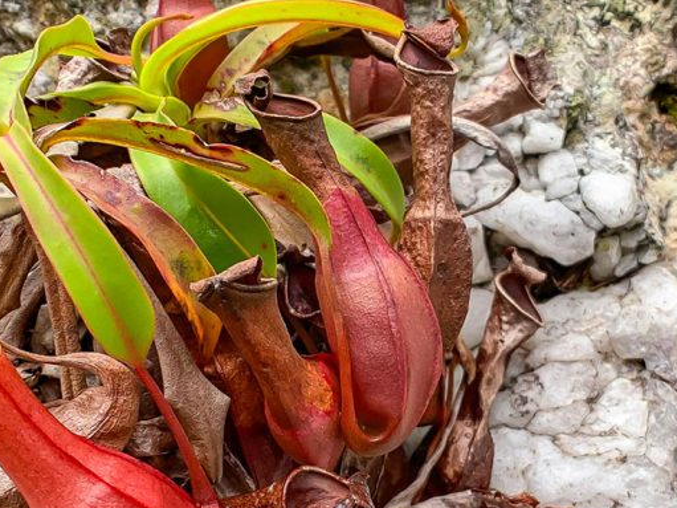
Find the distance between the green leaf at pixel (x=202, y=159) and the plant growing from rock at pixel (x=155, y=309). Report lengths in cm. around 5.9 cm
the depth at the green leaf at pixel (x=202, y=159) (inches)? around 16.3 in
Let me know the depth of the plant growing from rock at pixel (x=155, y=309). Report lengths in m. around 0.413 m
